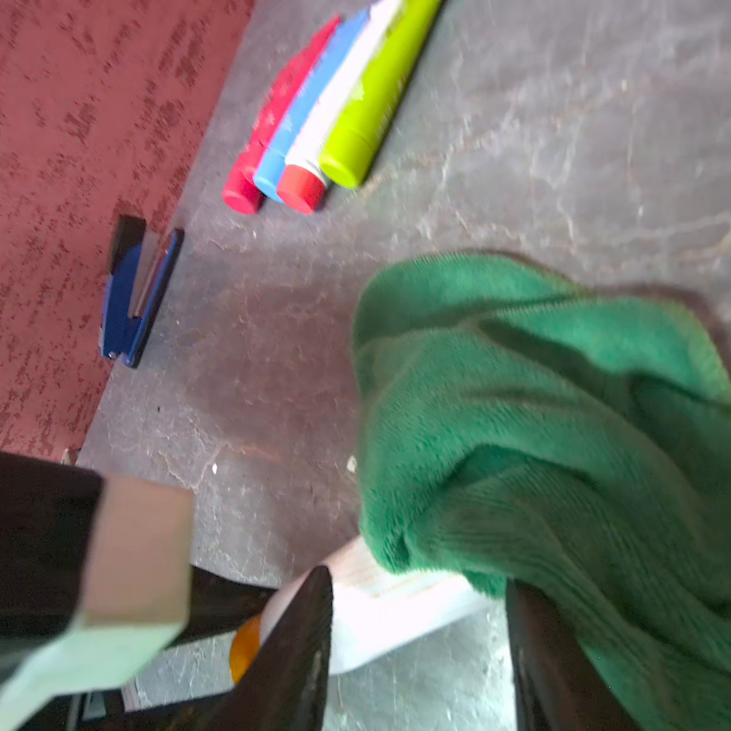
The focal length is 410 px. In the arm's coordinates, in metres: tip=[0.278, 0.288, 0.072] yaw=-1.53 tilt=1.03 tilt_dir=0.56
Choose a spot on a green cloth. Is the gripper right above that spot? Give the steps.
Green cloth: pixel (569, 444)
Where the gripper would land: (443, 588)
Offset right in the image ~ 0.029 m
Offset up in the image ~ 0.033 m
Image right, in the arm's axes = (cos(yaw), sin(yaw)) = (cos(-1.53), sin(-1.53)) = (0.041, -0.999)
Image up, in the arm's axes = (-sin(yaw), cos(yaw)) = (0.999, 0.041)
Move = offset right * image right + offset up * image up = 0.029 * (0.041, -0.999) + 0.033 * (0.999, 0.041) = (0.034, -0.028) m
Goal = tip + move = (0.278, 0.288) + (0.034, -0.028) = (0.312, 0.260) m
Distance to move = sqrt(0.034**2 + (-0.028)**2) = 0.044 m
Lined up (within 0.02 m)? 0.044 >= 0.02, so no
